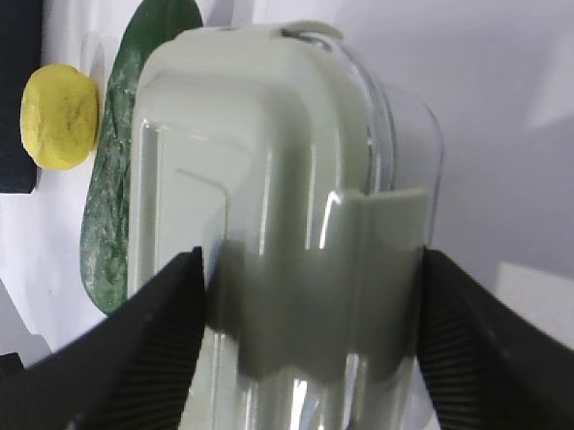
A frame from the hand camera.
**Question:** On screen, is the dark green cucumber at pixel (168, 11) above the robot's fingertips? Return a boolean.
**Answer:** True

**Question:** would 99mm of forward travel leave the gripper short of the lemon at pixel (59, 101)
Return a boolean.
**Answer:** True

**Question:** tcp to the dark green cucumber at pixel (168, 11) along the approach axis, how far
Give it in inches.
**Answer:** 4in

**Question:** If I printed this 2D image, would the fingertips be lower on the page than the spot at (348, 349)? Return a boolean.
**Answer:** False

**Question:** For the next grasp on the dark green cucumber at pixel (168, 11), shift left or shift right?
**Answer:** Left

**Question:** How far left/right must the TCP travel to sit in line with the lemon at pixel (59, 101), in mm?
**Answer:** Left: 152mm

